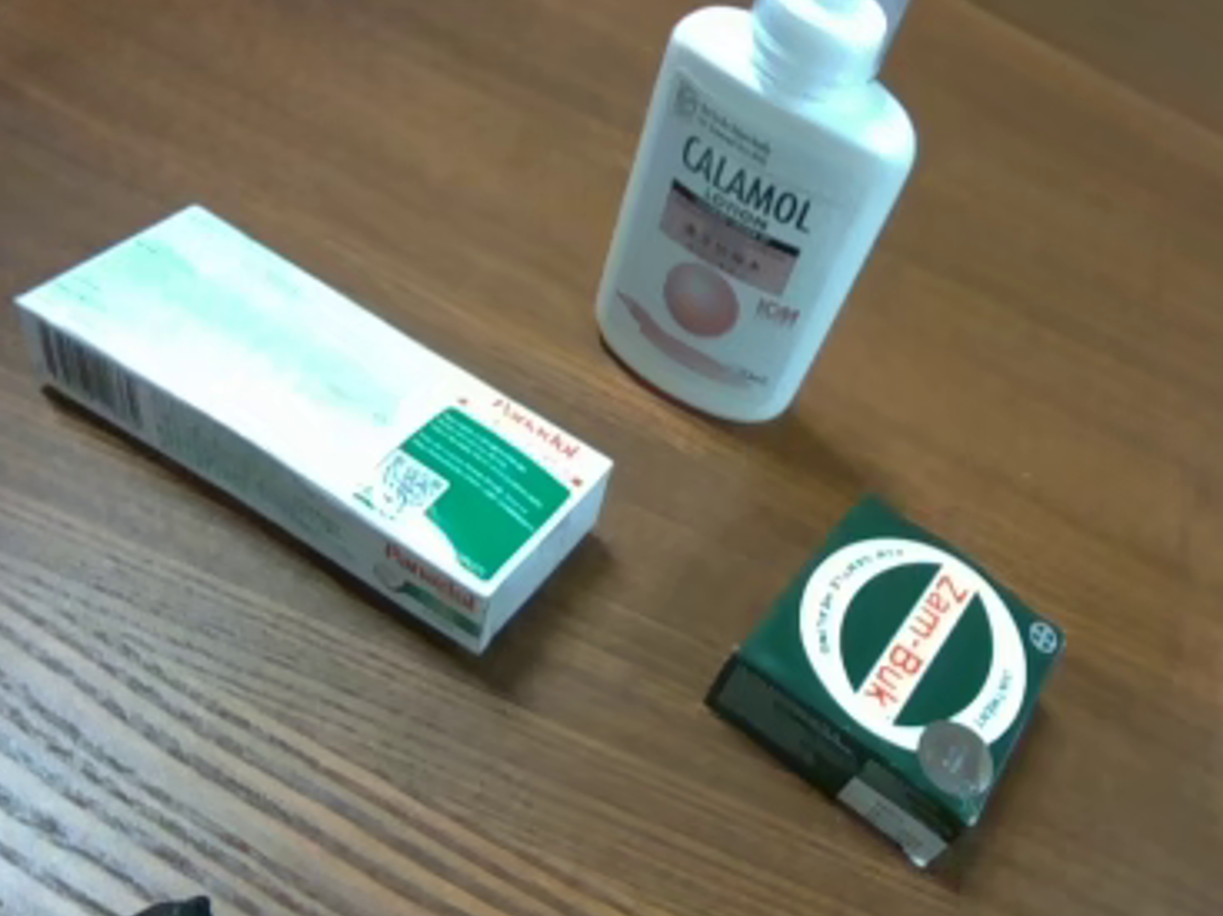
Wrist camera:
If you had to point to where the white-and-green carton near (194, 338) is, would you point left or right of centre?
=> left
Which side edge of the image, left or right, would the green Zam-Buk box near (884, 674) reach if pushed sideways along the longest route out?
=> left
